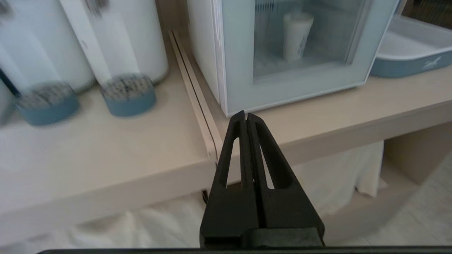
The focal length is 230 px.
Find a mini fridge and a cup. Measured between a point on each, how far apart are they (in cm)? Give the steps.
Mini fridge: at (226, 52), depth ~ 41.6 cm
Cup: at (296, 36), depth ~ 56.7 cm
Offset across the image ~ 19.5 cm
Depth offset = 56.7 - 41.6 = 15.1 cm
Total distance = sqrt(offset across the image**2 + depth offset**2) = sqrt(19.5**2 + 15.1**2) = 24.7 cm
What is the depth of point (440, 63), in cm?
64.1
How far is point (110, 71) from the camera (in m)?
0.580
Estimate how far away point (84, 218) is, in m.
0.440
